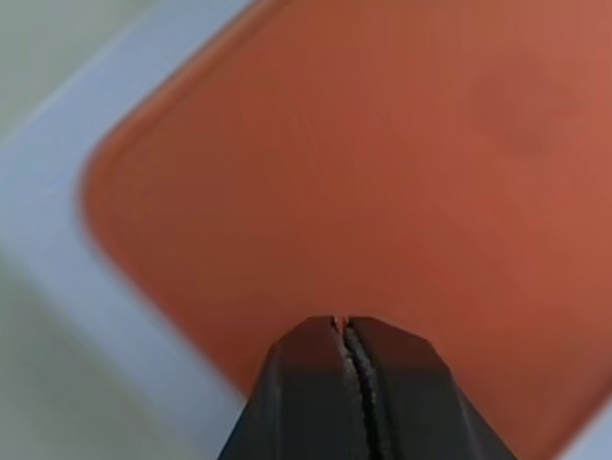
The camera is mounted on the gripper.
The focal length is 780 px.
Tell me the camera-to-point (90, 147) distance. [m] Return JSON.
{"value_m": 0.103}
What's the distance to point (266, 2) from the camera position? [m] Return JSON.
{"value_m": 0.113}
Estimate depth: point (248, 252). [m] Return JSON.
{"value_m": 0.100}
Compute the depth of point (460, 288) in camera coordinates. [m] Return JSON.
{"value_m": 0.101}
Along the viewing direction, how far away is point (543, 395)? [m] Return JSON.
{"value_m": 0.099}
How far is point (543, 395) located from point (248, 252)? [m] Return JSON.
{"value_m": 0.042}
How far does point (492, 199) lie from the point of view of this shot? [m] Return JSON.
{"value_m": 0.105}
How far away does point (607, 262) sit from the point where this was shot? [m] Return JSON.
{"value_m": 0.106}
